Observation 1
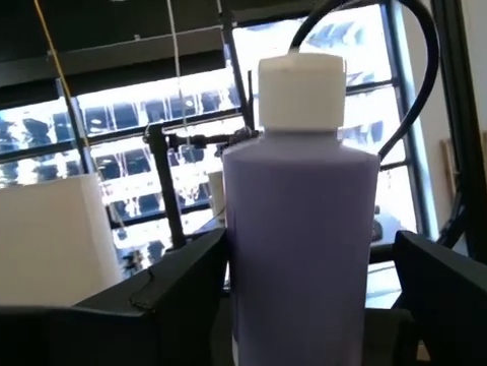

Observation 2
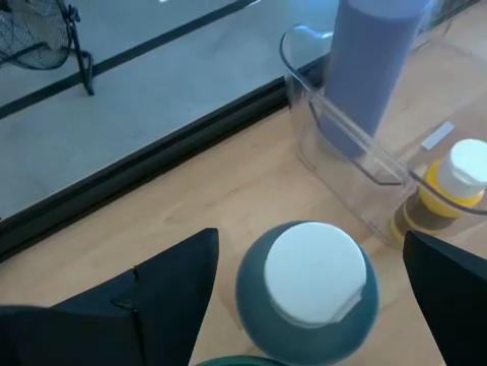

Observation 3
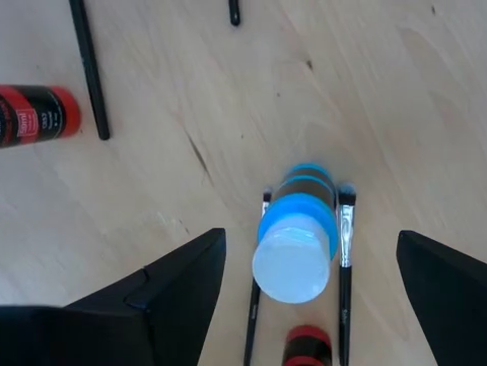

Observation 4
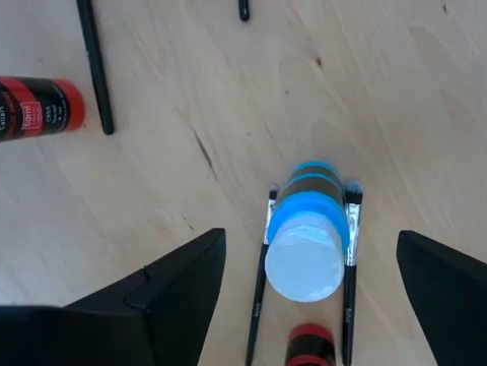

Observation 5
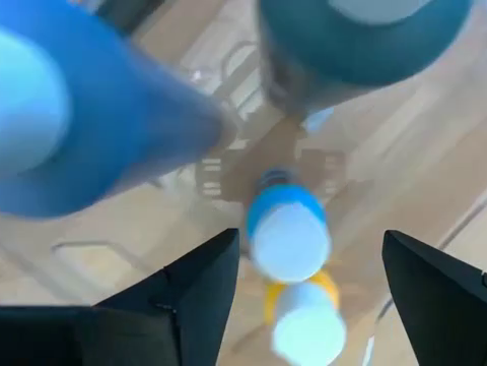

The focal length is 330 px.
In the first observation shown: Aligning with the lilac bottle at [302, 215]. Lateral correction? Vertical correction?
left: 0.4 cm and up: 1.9 cm
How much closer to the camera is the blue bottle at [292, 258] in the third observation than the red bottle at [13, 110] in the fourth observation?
5.0 cm
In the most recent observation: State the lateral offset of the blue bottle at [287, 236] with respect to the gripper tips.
left: 0.7 cm
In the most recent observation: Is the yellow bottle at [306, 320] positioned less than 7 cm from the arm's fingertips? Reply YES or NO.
YES
